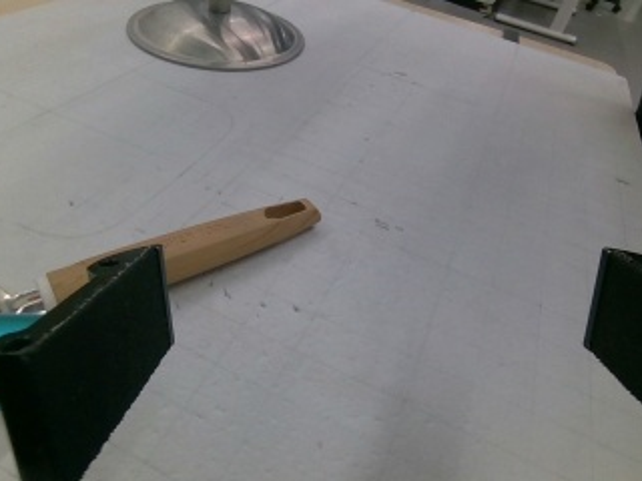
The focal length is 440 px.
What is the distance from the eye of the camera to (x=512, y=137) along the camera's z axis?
33.2 cm

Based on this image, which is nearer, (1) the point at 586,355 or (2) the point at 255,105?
(1) the point at 586,355

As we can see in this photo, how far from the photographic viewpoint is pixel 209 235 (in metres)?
0.191

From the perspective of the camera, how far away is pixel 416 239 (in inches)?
9.17

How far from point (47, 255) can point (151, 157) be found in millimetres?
82

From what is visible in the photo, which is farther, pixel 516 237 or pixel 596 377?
pixel 516 237

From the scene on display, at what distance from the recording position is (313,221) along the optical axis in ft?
0.725

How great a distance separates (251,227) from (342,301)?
0.053 metres

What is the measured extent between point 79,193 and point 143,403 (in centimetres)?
12.2

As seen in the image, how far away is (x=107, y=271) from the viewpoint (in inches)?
3.06

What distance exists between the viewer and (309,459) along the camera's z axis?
0.485 ft

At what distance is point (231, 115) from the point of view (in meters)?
0.294

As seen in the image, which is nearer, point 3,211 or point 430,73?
point 3,211

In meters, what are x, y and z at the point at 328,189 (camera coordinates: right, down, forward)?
(0.004, -0.030, 0.253)

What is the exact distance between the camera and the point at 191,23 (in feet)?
1.228

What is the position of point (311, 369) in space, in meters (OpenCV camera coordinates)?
(-0.003, 0.051, 0.171)
